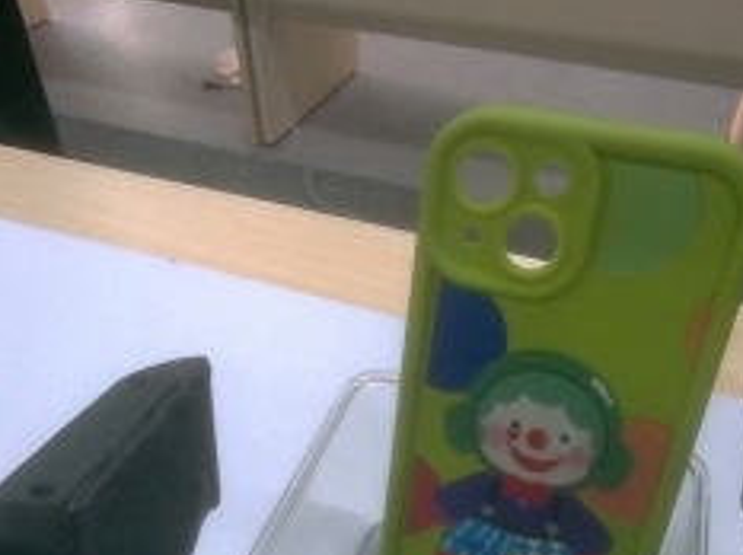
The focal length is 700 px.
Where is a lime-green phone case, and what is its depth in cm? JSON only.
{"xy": [572, 387], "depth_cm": 17.4}
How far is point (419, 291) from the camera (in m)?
0.17
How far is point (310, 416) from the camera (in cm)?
28.7
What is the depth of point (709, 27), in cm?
132.7
